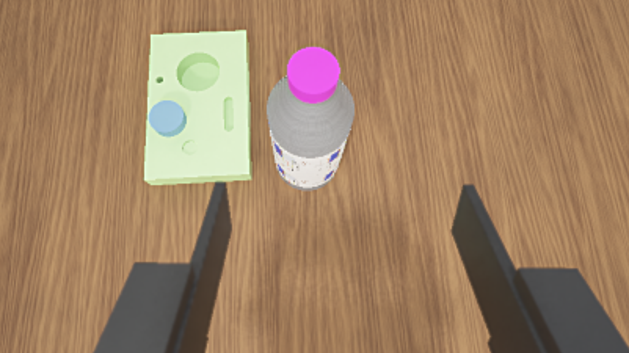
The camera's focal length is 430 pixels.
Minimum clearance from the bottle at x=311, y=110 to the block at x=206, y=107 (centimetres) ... 2.4
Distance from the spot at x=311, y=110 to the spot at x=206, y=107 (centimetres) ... 17.8
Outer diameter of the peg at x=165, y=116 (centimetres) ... 3.2
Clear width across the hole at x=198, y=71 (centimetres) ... 4.3
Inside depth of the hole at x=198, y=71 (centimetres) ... 2.0
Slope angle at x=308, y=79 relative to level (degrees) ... 0
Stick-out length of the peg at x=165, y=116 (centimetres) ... 1.3
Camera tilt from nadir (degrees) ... 14
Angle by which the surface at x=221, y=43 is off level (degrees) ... 0
